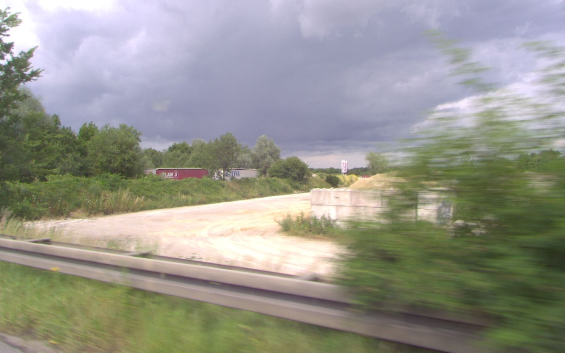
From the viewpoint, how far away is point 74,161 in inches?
1673

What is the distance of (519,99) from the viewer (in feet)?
7.84

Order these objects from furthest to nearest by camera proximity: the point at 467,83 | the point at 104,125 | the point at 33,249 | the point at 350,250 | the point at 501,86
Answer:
the point at 104,125 → the point at 350,250 → the point at 33,249 → the point at 467,83 → the point at 501,86

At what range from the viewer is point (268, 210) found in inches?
1468

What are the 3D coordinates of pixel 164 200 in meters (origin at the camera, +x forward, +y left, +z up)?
(43.26, 14.09, -2.78)

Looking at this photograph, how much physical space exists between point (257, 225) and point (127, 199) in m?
19.4

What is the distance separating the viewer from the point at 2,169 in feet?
44.4

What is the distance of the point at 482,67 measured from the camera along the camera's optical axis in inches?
95.7

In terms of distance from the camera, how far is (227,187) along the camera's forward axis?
57.9m

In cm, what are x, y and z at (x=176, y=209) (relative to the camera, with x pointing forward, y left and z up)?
(3912, 1143, -346)

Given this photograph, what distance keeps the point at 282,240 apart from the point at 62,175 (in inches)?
1172

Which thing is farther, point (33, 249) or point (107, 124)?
point (107, 124)

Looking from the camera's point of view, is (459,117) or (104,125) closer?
(459,117)

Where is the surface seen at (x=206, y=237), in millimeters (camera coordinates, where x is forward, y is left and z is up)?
(20222, 4225, -3248)

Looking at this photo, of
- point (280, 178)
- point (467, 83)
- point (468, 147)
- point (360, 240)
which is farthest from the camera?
point (280, 178)

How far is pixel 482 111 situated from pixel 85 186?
4092 cm

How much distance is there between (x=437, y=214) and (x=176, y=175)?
2376 inches

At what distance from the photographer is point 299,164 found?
80.4 metres

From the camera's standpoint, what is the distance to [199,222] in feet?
92.5

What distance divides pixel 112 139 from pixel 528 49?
52.2 meters

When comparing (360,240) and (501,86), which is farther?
(360,240)

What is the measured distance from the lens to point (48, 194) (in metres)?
31.8

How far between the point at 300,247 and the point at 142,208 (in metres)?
28.0
